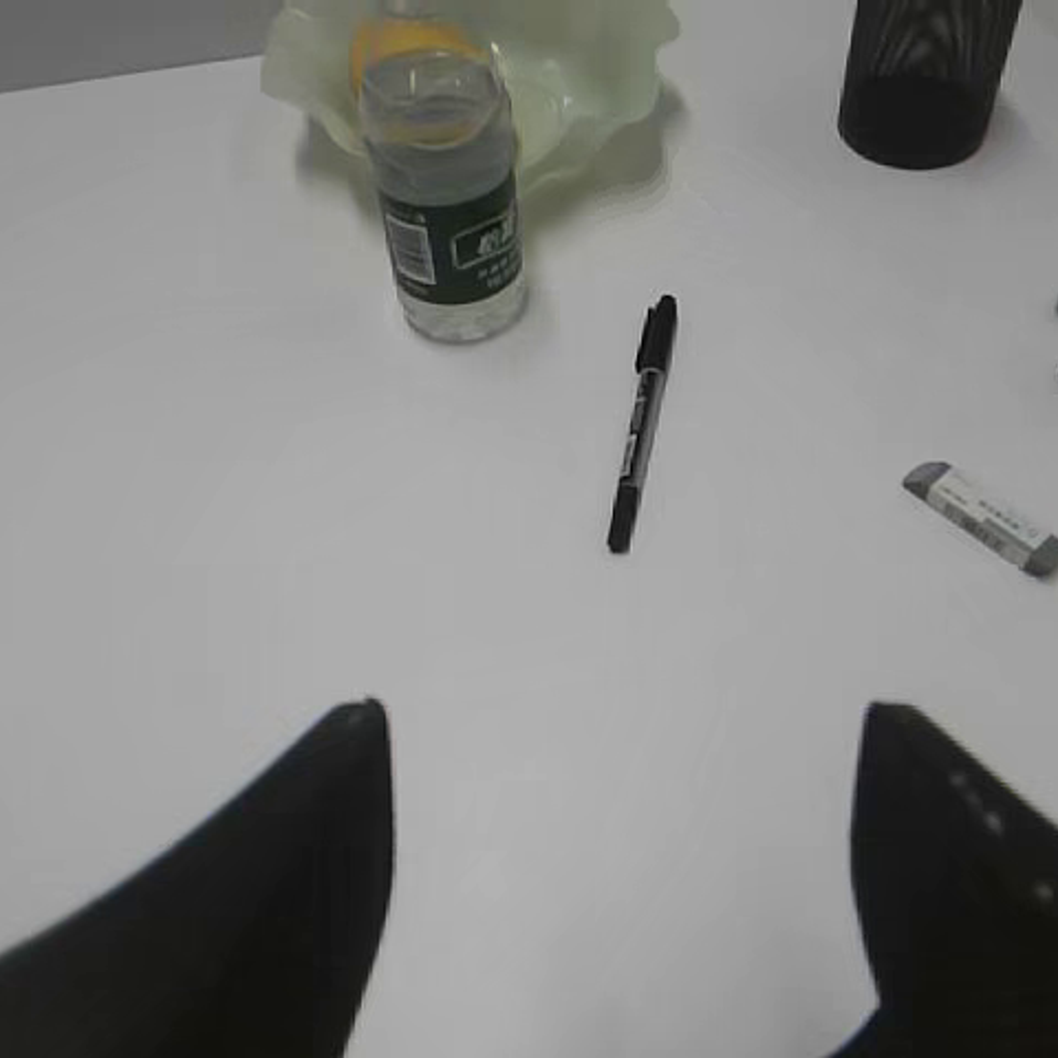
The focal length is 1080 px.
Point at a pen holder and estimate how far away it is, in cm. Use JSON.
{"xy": [926, 65], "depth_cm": 52.4}
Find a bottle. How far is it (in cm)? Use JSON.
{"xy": [435, 109], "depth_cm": 41.4}
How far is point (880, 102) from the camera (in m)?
0.548
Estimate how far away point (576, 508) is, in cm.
43.4
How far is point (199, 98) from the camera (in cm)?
62.8
